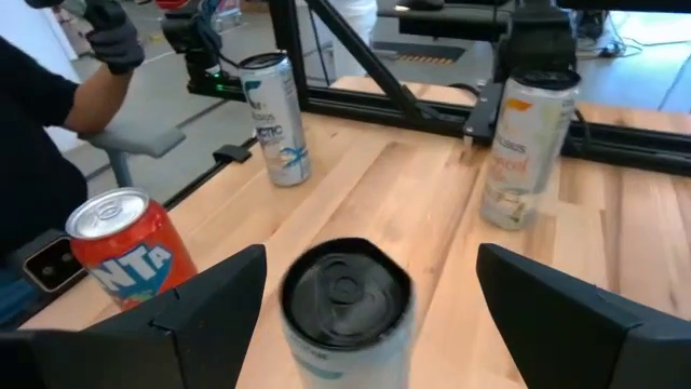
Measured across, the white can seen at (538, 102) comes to 57 mm.
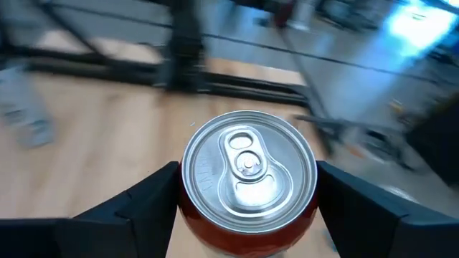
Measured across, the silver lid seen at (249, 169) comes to 54 mm.
